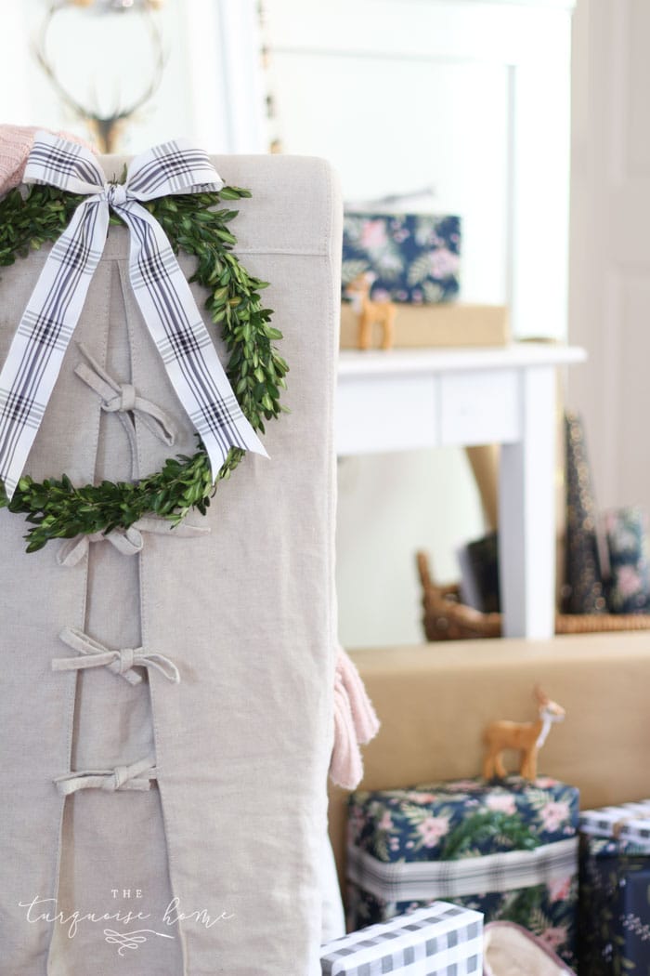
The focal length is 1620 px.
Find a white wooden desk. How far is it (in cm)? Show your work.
Pixel: (473, 418)
Endpoints: (409, 351), (552, 632)
Size in pixels = √((552 − 409)² + (632 − 351)²) = 315 px
Actual size ≈ 56.2 cm
Distance = focal length × actual size / size in pixels = 1620 × 56.2 / 315 = 289.0 cm
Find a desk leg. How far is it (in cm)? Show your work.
Pixel: (528, 512)
Endpoints: (525, 636), (534, 368)
Size in pixels = √((534 − 525)² + (636 − 368)²) = 268 px
Actual size ≈ 49.0 cm
Distance = focal length × actual size / size in pixels = 1620 × 49.0 / 268 = 296.2 cm
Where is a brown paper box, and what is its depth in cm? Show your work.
Pixel: (436, 325)
Endpoints: (341, 329), (507, 325)
Size in pixels = √((507 − 341)² + (329 − 325)²) = 166 px
Actual size ≈ 30.5 cm
Distance = focal length × actual size / size in pixels = 1620 × 30.5 / 166 = 297.7 cm
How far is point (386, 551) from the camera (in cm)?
377.9
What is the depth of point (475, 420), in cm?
289.1
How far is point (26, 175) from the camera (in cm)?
205.8
